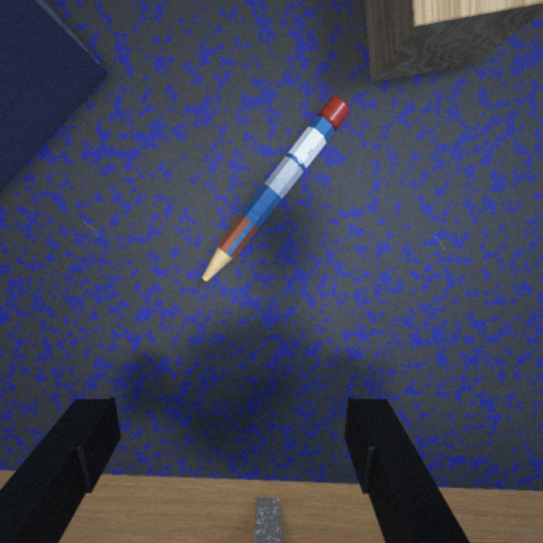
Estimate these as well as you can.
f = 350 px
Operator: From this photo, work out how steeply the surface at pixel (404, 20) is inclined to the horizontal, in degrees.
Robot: 90
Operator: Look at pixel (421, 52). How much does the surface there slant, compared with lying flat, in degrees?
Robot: 90
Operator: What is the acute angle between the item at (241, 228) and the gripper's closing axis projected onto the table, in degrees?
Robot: 51
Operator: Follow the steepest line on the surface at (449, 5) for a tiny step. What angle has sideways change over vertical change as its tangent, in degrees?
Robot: 90
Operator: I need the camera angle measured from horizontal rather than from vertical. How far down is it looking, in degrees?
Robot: 83
